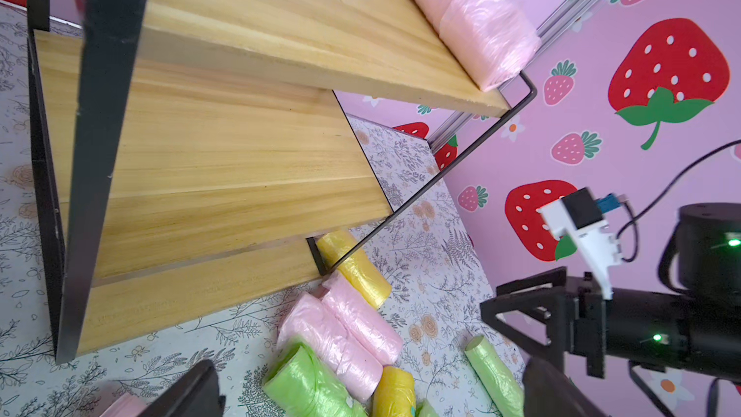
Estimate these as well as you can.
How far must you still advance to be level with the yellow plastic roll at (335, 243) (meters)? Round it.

0.34 meters.

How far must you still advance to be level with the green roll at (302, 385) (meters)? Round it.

0.16 meters.

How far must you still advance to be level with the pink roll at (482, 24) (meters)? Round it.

0.21 meters.

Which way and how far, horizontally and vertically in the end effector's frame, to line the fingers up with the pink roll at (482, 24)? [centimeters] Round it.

The alignment correction needed for the pink roll at (482, 24) in the gripper frame is 8 centimeters to the right and 8 centimeters up.

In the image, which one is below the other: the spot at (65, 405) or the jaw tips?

The spot at (65, 405) appears below the jaw tips in the image.

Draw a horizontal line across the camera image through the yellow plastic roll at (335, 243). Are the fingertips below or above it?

The fingertips appear below the yellow plastic roll at (335, 243) in the camera image.

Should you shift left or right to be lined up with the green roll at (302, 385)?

I'd say left.

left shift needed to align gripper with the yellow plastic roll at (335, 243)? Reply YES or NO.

YES.

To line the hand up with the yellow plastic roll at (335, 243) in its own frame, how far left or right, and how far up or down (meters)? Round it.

The gripper should go 0.06 meters to the left and 0.21 meters down.

